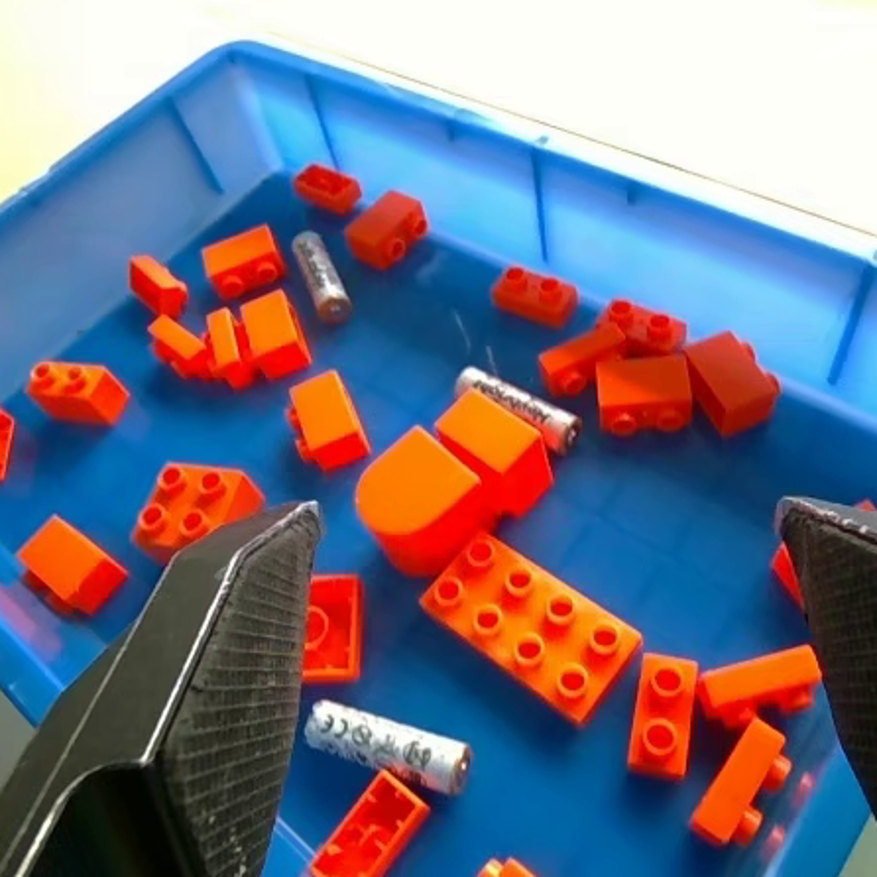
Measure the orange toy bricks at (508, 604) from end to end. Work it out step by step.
Real span ≈ 6.0 cm
Edge pixels: (452, 562), (612, 683)
Span in pixels = √((612 − 452)² + (683 − 562)²) = 201 px
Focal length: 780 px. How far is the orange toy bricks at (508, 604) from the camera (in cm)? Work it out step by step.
Distance from the camera = focal length × real span ÷ span in pixels = 780 × 6.0 ÷ 201 = 23.3 cm
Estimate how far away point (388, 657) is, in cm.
23.3
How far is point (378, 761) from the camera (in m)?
0.21
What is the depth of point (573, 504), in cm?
25.2
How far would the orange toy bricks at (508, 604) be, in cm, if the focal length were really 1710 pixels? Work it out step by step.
Distance from the camera = focal length × real span ÷ span in pixels = 1710 × 6.0 ÷ 201 = 51.0 cm
